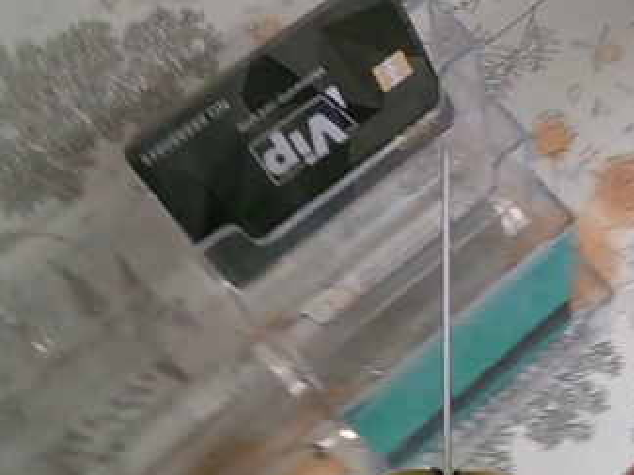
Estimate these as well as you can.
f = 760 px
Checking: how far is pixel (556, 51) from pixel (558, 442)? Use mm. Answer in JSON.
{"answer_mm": 164}

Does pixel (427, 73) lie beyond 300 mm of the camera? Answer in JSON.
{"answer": false}

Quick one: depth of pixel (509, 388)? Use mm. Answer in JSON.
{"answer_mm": 273}

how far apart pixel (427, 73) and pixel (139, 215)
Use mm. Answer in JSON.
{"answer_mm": 149}

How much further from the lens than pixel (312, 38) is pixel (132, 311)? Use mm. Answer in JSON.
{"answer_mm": 101}

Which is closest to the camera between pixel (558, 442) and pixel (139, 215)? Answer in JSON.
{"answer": "pixel (558, 442)"}

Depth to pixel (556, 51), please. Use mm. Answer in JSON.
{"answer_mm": 317}

